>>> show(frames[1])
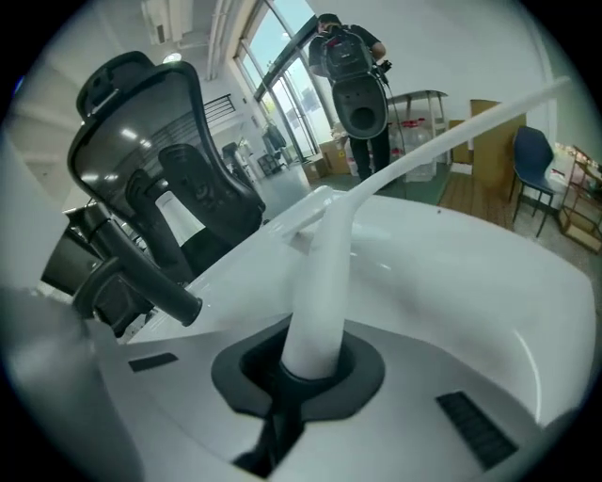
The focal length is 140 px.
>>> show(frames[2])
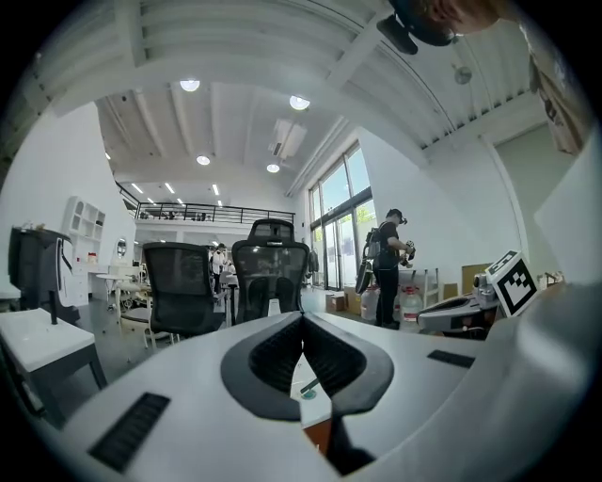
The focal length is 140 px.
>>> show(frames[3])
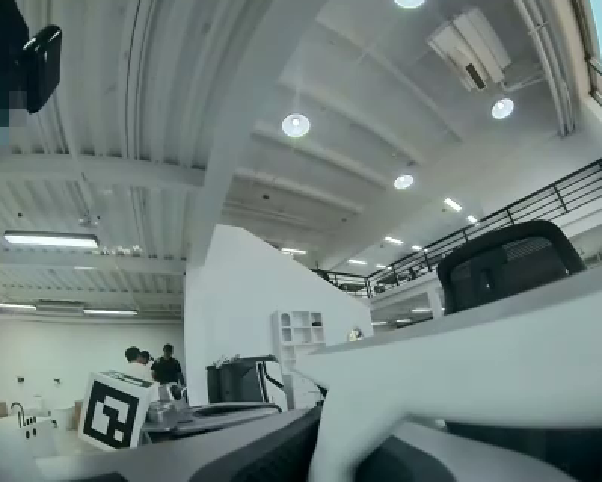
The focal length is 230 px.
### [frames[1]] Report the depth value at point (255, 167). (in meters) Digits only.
4.90

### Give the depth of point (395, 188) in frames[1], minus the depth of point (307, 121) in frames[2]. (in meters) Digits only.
-2.68

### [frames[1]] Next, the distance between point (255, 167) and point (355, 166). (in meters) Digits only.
4.57

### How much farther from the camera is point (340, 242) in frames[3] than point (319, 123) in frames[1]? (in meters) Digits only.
4.50

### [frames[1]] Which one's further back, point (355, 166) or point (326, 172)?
point (326, 172)

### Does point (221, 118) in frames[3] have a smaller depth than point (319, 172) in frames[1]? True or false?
true

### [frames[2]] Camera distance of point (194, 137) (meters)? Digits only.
3.90

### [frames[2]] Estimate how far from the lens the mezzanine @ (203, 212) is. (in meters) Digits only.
5.22

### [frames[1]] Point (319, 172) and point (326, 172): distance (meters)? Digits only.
0.13

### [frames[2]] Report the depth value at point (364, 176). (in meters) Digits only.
3.43

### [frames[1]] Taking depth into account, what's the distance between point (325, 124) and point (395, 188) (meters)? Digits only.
2.50

